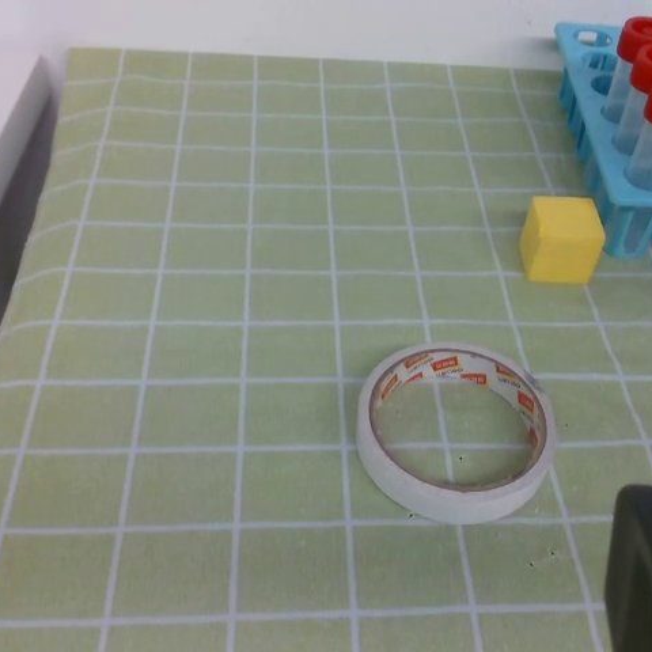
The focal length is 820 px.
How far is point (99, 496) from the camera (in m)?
0.37
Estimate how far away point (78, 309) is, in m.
0.46
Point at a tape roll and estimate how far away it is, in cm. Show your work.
Pixel: (462, 505)
Endpoints: (357, 433), (556, 433)
Span in the image = 556 - 357 = 199 px
True span ≈ 9.4 cm
Depth = focal length * true span / span in the image = 820 * 9.4 / 199 = 38.7 cm
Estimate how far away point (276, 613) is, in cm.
34.0
